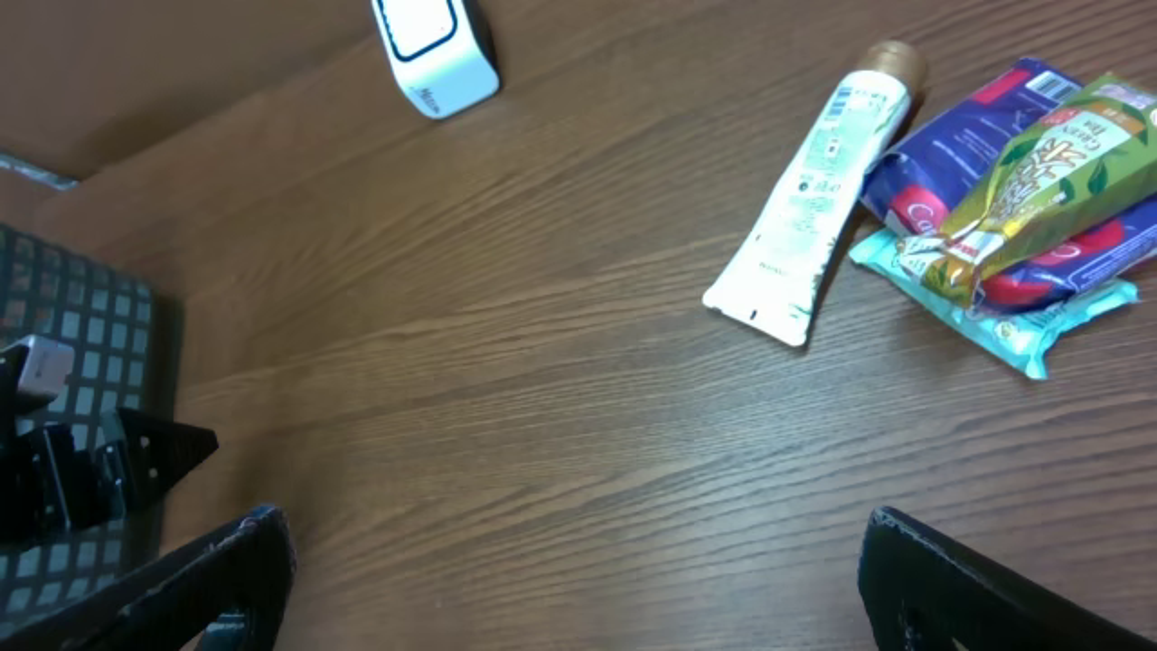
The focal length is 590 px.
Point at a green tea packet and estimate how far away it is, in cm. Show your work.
Position in the image: (1074, 172)
Opposite edges: (1005, 147), (1066, 237)
Span in the image = sqrt((1066 - 1005)**2 + (237 - 147)**2) = 109 px
Real span ~ 5.3 cm
Depth = focal length * real span / span in the image = 590 * 5.3 / 109 = 28.7 cm
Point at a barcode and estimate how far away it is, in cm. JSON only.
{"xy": [1051, 84], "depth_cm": 33.4}
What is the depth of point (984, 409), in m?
0.354
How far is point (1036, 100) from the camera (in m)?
0.331
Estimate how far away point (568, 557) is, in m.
0.437
